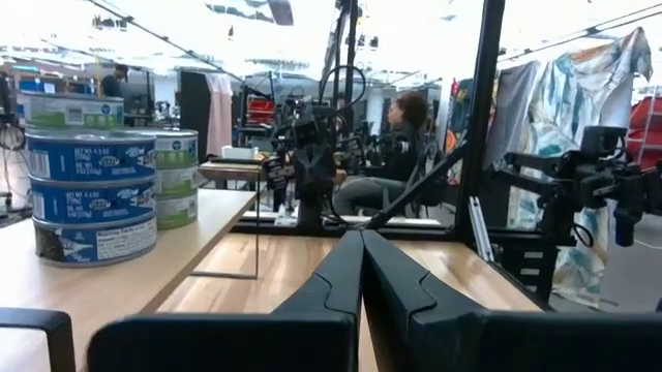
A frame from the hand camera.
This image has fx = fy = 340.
Operator: Left/right offset of the blue tuna tin at (74, 155) with respect to the end effector? Round it.
Robot: Approximately 7 in left.
Operator: Along the gripper's pointing direction, how far is the fingertip plane from the blue tuna tin at (74, 155)? Round it.
Robot: Around 5 in to go.
